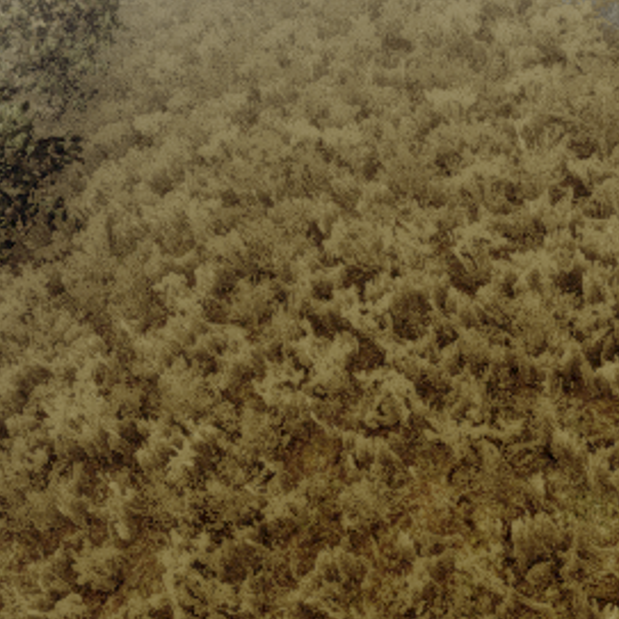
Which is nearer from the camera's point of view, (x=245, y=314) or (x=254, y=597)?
(x=254, y=597)

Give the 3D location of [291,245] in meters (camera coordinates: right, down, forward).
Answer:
(-0.20, -0.67, 7.22)

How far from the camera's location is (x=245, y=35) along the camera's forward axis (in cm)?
1037

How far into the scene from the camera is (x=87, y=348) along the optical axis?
7332 mm

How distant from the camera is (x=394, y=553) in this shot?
17.7 feet

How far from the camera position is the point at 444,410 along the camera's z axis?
18.1ft

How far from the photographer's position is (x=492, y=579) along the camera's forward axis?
480 cm

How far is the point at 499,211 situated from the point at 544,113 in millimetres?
1292

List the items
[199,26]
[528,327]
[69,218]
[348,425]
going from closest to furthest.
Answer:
[528,327] < [348,425] < [69,218] < [199,26]

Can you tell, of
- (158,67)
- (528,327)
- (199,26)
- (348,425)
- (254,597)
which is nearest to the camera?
(254,597)

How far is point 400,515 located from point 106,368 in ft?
11.1

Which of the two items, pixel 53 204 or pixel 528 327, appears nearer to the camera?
pixel 528 327

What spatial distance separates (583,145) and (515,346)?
261 cm

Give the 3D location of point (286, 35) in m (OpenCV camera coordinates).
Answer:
(-0.35, -4.15, 10.50)

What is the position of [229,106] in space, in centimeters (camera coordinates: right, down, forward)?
(-109, -277, 950)

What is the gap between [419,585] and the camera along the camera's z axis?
4916 millimetres

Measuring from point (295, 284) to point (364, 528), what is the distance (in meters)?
2.35

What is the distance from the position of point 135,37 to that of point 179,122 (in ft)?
13.1

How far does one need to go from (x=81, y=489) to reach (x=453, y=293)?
353cm

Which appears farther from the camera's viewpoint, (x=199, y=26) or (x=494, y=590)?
(x=199, y=26)

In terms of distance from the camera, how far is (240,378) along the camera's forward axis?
22.3 feet

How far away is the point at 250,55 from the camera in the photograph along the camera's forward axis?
31.2ft

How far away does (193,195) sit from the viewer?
29.1 ft
